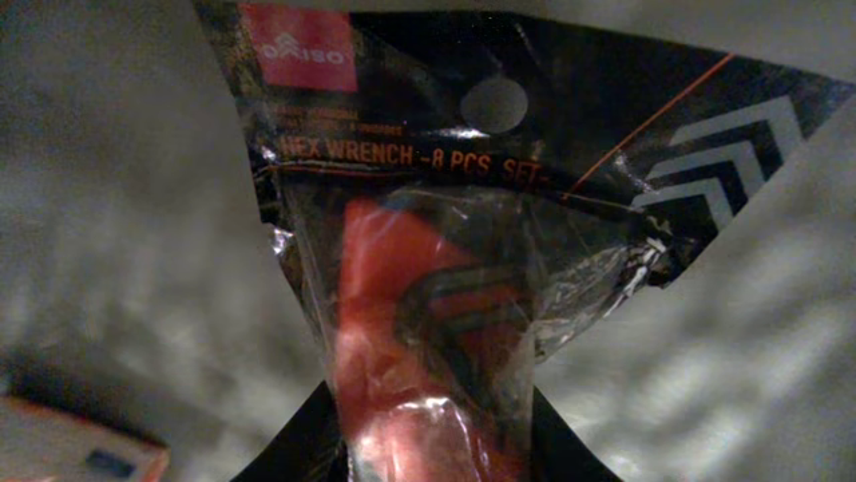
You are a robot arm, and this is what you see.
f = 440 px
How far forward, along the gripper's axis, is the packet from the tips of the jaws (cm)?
2.1
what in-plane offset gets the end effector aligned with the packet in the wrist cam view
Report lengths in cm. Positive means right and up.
[+1.8, +4.7]
